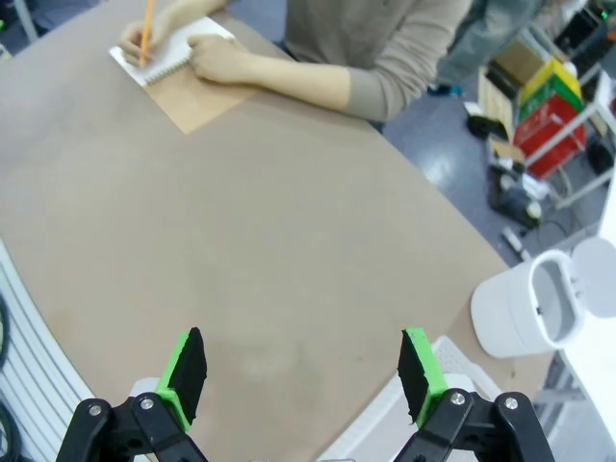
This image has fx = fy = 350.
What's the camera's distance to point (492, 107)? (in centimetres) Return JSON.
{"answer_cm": 204.9}
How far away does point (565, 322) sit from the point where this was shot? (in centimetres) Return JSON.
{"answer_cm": 42.4}
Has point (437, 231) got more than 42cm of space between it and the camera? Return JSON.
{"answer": true}
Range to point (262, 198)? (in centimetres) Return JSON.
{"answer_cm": 49.6}
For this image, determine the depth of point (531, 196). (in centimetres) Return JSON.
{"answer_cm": 156.5}
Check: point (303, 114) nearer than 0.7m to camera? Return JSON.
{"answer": true}
